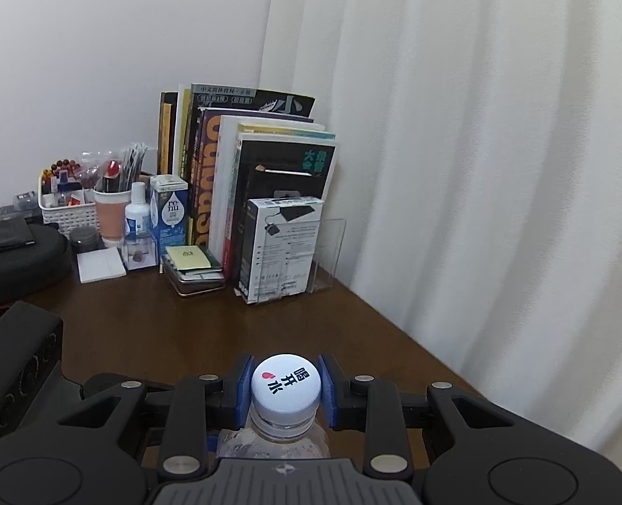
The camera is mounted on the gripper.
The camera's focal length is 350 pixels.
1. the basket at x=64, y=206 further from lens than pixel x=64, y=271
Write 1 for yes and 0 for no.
1
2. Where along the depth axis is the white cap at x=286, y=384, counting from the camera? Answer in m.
0.123
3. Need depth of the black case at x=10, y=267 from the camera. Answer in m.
0.367
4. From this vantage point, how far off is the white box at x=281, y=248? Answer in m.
0.484
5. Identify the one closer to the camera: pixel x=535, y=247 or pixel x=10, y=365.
pixel x=10, y=365
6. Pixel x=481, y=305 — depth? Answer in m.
0.452
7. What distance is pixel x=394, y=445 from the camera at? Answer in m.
0.063
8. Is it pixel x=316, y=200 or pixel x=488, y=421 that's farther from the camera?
pixel x=316, y=200
